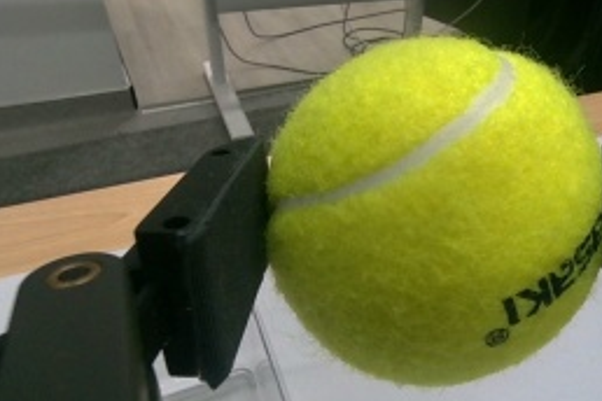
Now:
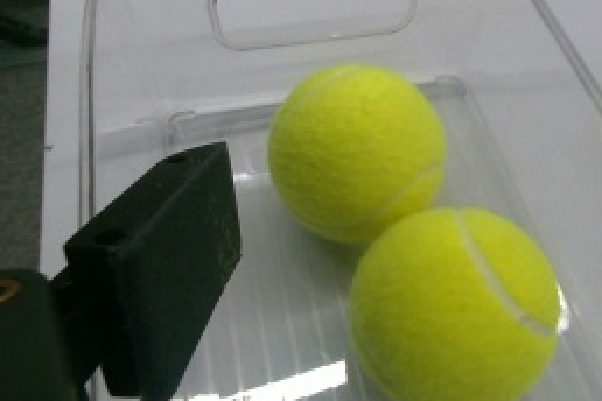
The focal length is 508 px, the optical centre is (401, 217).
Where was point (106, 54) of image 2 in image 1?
out of view
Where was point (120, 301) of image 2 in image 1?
on the gripper
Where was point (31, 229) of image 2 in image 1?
out of view
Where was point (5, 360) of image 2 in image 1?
on the gripper
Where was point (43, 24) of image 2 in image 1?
out of view
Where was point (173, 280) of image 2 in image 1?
on the gripper
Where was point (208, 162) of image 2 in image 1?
on the gripper
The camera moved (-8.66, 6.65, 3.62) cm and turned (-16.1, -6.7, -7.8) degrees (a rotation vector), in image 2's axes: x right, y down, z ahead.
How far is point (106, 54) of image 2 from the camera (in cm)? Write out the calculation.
Match in image 1: out of view, so can't triangulate
Depth by eye ≈ 18.2 cm
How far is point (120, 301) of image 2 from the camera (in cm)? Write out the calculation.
Match in image 1: it moves with the camera, so can't triangulate
Depth by eye ≈ 6.9 cm
